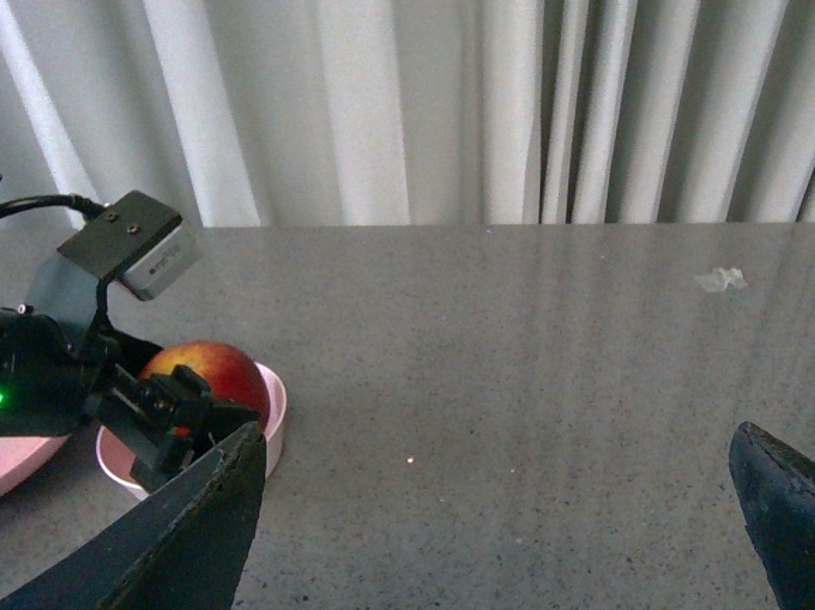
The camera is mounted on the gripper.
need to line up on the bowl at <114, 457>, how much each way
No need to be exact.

left: 9 inches, down: 7 inches

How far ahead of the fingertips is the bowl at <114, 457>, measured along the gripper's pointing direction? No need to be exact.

7 inches

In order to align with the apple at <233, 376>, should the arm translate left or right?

left

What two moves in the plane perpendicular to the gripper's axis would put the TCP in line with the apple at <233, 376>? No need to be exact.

left: 6 inches, down: 5 inches

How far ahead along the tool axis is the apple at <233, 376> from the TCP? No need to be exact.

8 inches

